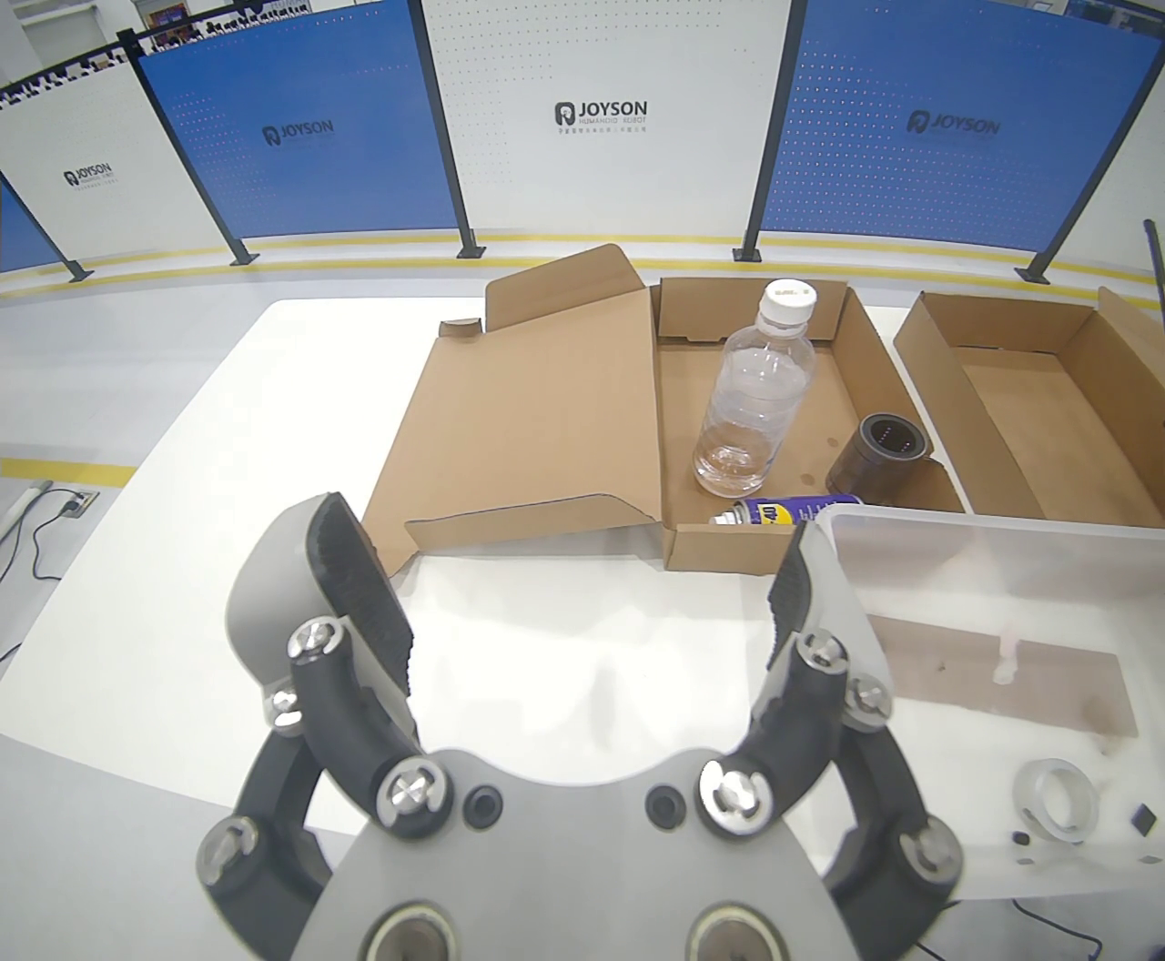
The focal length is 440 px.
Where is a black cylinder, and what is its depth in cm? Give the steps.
Location: (887, 445)
Opposite edges: (848, 442), (905, 480)
Size in the image = sqrt((905 - 848)^2 + (480 - 442)^2) = 69 px
Real size ≈ 5.2 cm
Distance = focal length * real size / size in the image = 440 * 5.2 / 69 = 33.2 cm
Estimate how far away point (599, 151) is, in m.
1.939
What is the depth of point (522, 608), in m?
0.347
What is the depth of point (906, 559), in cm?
29.8
